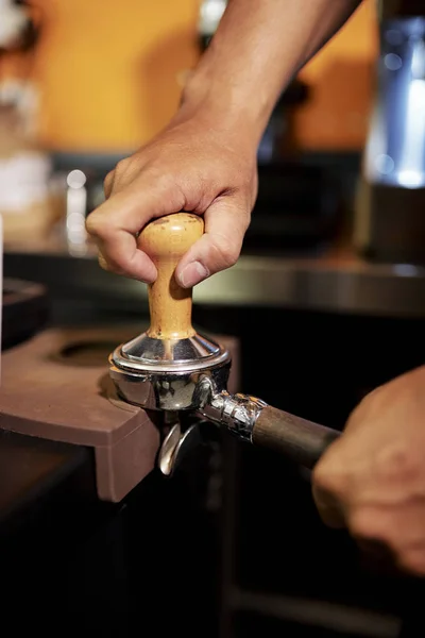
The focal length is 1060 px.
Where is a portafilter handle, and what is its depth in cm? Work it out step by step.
Pixel: (270, 426)
Edge pixels: (205, 403), (326, 449)
Size in the image = √((326 − 205)² + (449 − 403)²) = 129 px
Physical size ≈ 7.6 cm
Distance = focal length × physical size ÷ size in the image = 1060 × 7.6 ÷ 129 = 62.4 cm
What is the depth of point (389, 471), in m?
0.552
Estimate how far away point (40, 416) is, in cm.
65.3
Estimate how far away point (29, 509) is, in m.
0.624
